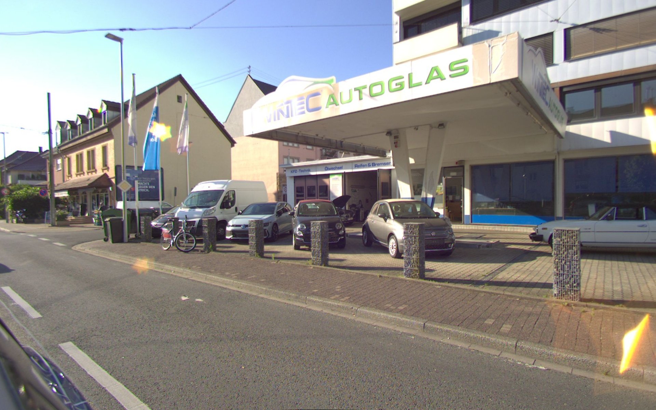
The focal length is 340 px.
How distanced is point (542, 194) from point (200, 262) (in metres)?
13.9

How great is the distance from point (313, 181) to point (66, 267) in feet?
53.4

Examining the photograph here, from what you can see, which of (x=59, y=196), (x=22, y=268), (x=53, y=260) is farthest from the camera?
(x=59, y=196)

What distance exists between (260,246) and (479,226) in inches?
429

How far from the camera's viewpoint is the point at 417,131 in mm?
12832

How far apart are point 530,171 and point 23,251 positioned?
20.9 metres

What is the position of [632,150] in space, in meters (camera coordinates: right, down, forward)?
(11.53, -1.92, 12.68)

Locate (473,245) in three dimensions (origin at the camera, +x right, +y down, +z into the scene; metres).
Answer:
(4.54, 1.24, 10.30)

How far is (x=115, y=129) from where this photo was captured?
2741 centimetres

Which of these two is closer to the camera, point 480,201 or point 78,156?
point 480,201

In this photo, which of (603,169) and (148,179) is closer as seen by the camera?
(603,169)

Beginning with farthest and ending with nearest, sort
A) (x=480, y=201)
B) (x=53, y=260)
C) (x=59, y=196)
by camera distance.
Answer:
(x=59, y=196) > (x=480, y=201) > (x=53, y=260)

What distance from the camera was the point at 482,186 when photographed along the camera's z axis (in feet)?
53.1

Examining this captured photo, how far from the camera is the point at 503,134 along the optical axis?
13.7m

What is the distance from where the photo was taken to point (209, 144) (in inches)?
1339

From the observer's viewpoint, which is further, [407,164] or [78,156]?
[78,156]

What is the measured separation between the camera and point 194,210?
43.9 feet

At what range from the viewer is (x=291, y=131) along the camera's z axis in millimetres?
11973

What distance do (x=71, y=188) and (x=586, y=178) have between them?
35851mm

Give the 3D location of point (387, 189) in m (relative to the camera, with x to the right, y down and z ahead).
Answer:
(3.79, -0.80, 20.09)

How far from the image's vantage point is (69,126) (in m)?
35.0

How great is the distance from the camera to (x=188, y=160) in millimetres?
32200

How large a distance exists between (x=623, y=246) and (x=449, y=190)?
14010 millimetres
